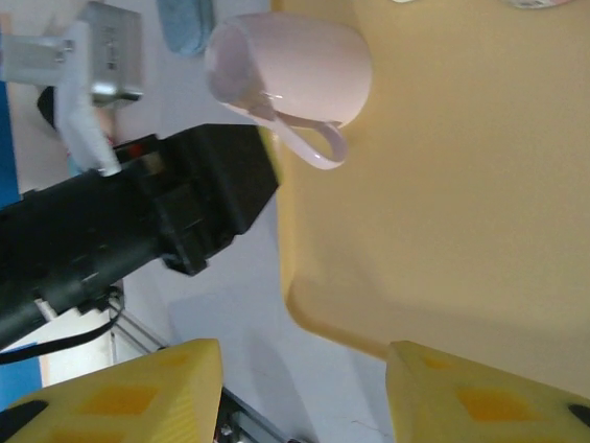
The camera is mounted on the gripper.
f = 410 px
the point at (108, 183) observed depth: 8 in.
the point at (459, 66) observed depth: 10 in.
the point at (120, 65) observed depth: 8 in.
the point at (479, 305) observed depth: 10 in.
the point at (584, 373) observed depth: 9 in.
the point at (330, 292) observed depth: 14 in.
